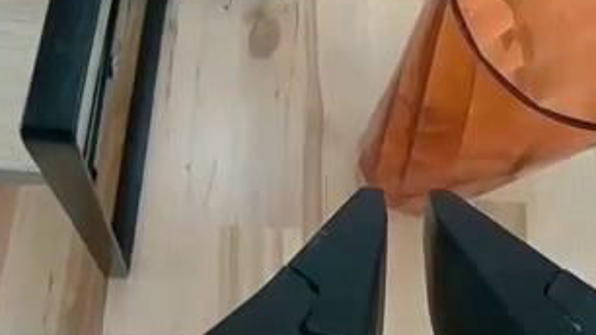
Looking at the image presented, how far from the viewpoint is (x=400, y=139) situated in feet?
0.87

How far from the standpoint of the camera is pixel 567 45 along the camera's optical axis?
242mm

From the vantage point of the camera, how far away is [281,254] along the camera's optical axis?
0.31 metres

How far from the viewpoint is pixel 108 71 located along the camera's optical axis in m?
0.17

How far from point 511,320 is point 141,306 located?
0.827 ft

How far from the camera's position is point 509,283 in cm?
7.0

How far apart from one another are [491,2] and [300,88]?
0.12m

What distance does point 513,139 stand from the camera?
0.20 m

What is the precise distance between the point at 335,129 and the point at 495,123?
0.481ft

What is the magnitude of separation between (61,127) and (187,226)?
0.18m

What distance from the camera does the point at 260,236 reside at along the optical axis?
315 millimetres

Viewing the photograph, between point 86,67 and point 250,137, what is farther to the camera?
point 250,137

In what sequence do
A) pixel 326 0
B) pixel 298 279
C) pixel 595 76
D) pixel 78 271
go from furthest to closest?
1. pixel 326 0
2. pixel 78 271
3. pixel 595 76
4. pixel 298 279

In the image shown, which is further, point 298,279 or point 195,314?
point 195,314

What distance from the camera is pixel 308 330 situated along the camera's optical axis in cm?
6.2

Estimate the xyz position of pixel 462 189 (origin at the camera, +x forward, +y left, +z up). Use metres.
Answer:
(0.271, -0.072, -0.010)

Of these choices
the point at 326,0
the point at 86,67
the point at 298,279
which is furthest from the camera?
the point at 326,0

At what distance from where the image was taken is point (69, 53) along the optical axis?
0.448 ft

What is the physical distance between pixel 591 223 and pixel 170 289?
0.23 m

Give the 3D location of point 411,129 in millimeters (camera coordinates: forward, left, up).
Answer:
(249, -46, 15)

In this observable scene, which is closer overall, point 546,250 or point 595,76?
point 595,76

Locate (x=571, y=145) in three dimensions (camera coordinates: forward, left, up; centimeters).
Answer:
(19.6, -8.8, 0.7)
